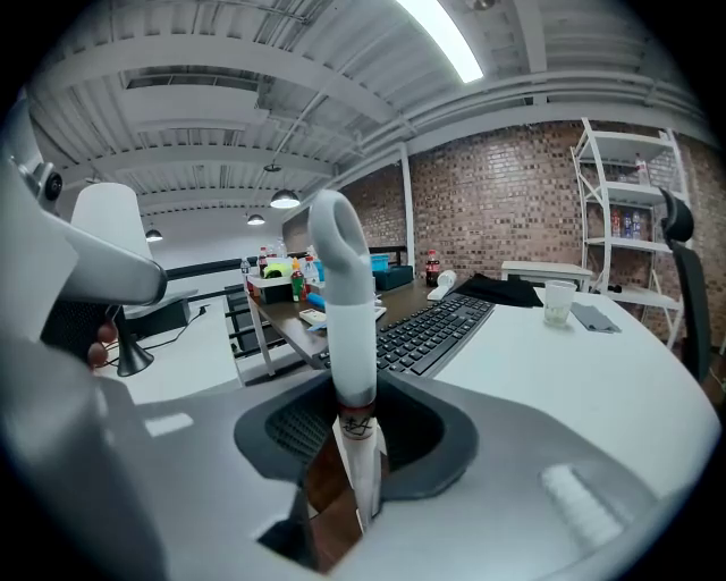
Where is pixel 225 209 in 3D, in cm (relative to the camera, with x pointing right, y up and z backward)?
(-388.9, 223.4, -390.1)

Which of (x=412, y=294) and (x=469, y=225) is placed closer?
(x=412, y=294)

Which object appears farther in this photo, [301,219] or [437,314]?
[301,219]

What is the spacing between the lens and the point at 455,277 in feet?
2.284

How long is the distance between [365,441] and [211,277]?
5746 mm

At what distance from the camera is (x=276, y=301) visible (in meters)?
0.681

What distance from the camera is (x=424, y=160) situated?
80.84 inches

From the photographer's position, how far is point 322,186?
12.148ft

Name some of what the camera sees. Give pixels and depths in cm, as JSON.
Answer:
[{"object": "white broom handle", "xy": [340, 295], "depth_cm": 7.7}]

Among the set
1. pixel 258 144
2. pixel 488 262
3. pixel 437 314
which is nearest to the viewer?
pixel 437 314

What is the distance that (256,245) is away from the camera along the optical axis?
4.706 meters

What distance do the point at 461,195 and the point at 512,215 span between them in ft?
2.200

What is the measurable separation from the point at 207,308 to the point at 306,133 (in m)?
2.660

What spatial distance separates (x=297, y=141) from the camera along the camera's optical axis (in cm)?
231.3

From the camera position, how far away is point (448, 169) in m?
1.861

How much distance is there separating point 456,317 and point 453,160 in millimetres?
2477

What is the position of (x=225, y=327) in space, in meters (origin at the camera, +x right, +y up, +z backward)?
(-0.393, -0.117, -0.414)

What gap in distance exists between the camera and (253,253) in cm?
464.1
